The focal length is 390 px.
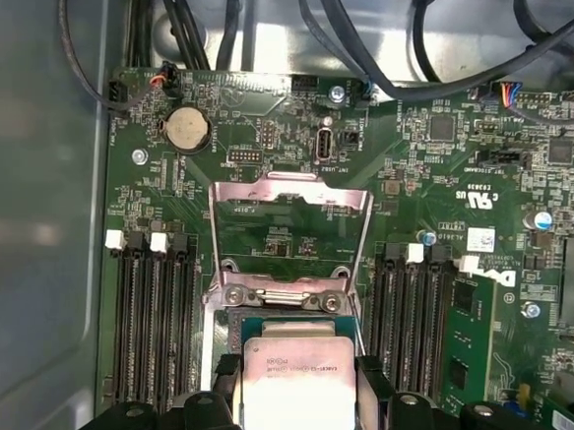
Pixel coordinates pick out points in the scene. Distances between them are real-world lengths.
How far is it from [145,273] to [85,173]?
54 mm

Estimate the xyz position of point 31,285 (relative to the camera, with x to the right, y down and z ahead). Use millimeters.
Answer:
(-95, 26, 141)

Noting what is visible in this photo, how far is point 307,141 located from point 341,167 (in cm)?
2.1

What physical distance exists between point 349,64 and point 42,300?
150mm

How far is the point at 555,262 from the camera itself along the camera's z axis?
0.627ft

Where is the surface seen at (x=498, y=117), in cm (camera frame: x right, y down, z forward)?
(10.3, -4.7, 19.1)

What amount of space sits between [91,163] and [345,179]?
12.1cm

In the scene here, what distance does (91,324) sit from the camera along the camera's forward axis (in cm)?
18.6

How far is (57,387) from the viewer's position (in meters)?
0.162

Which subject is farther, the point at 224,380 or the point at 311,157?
the point at 311,157

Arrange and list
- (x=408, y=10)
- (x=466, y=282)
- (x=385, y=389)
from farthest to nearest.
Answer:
(x=408, y=10)
(x=466, y=282)
(x=385, y=389)

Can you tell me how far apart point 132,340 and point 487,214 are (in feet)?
0.606

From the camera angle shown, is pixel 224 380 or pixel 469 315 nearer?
pixel 224 380

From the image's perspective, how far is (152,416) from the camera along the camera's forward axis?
4.04 inches

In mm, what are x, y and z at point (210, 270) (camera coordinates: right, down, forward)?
(-38, 27, 191)

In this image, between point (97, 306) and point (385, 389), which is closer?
point (385, 389)

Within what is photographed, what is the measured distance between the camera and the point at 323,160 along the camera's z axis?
0.618 ft

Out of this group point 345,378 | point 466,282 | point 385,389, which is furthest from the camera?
point 466,282

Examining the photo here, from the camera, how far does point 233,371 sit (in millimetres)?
134

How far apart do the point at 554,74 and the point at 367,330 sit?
16.2cm

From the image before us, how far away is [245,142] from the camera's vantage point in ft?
0.626

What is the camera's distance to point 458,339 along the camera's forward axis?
174 millimetres

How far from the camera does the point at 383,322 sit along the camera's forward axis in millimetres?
189
